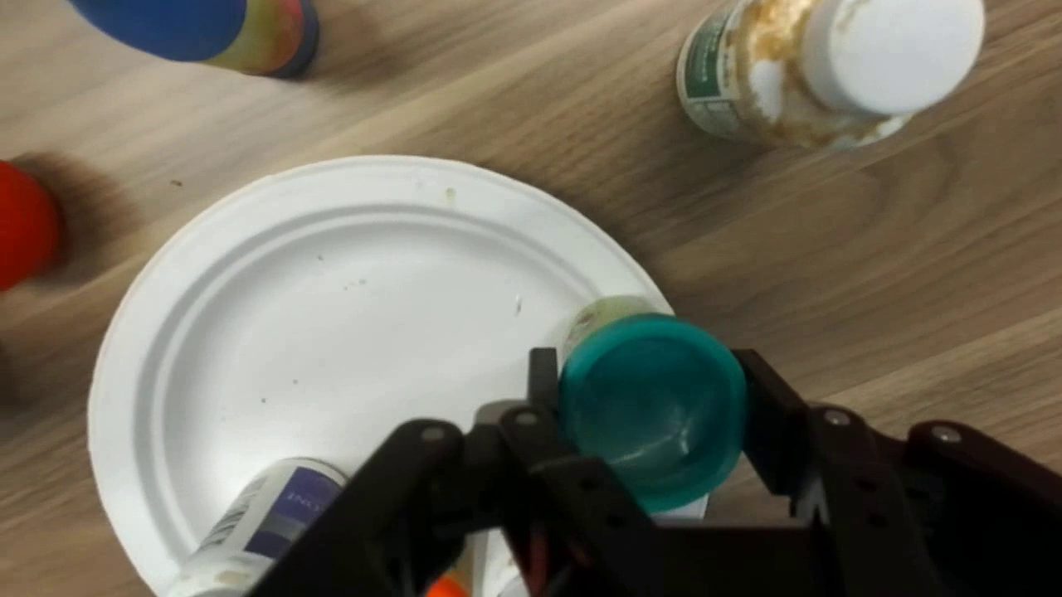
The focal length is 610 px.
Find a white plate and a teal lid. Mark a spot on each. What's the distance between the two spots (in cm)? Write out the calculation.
White plate: pixel (337, 312), depth ≈ 22.2 cm
Teal lid: pixel (650, 405), depth ≈ 16.1 cm
Gap across the image ≈ 10.5 cm
Depth gap = 22.2 - 16.1 = 6.1 cm
Total distance = √(gap across the image² + depth gap²) = √(10.5² + 6.1²) = 12.1 cm
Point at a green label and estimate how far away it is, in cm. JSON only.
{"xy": [702, 56], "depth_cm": 16.3}
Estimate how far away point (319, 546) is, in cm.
8.9
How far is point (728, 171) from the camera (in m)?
0.207
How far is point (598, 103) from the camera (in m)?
0.201
